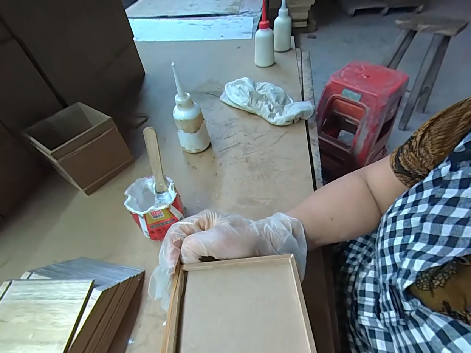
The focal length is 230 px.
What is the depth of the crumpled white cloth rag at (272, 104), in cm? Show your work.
Opposite edges: (226, 83), (308, 119)
Real size ≈ 21.7 cm
Size in the image = √((308 − 226)² + (119 − 83)²) = 90 px
Distance = focal length × real size / size in the image = 230 × 21.7 / 90 = 55.5 cm
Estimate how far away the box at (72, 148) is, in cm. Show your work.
Opposite edges: (56, 112), (108, 181)
Real size ≈ 16.5 cm
Size in the image = √((108 − 56)² + (181 − 112)²) = 86 px
Distance = focal length × real size / size in the image = 230 × 16.5 / 86 = 44.1 cm
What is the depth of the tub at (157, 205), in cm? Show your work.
Opposite edges: (129, 186), (164, 237)
Real size ≈ 9.5 cm
Size in the image = √((164 − 129)² + (237 − 186)²) = 62 px
Distance = focal length × real size / size in the image = 230 × 9.5 / 62 = 35.2 cm
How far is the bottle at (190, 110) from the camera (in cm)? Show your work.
Opposite edges: (172, 62), (197, 153)
Real size ≈ 18.2 cm
Size in the image = √((197 − 172)² + (153 − 62)²) = 94 px
Distance = focal length × real size / size in the image = 230 × 18.2 / 94 = 44.5 cm
